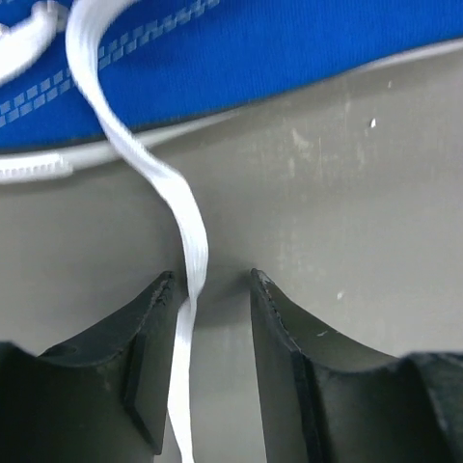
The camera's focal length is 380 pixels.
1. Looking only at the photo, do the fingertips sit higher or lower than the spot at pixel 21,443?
higher
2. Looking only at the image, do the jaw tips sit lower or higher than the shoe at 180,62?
lower
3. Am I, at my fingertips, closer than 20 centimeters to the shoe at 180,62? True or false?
true
